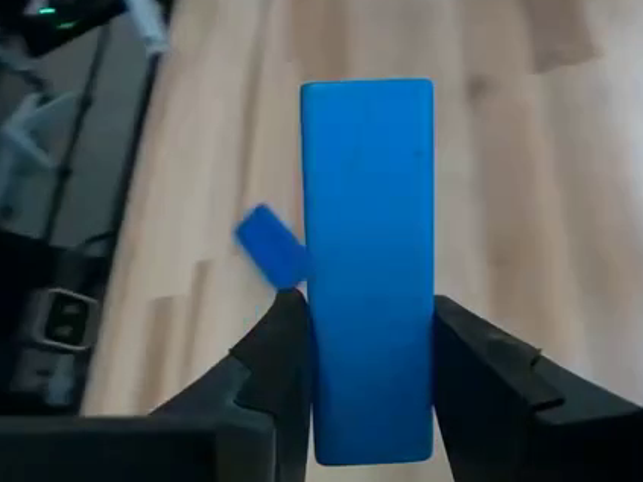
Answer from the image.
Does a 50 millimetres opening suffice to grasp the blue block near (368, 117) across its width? Yes.
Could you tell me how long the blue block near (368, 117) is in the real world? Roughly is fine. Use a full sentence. From one end to the other, the blue block near (368, 117) is roughly 75 millimetres.
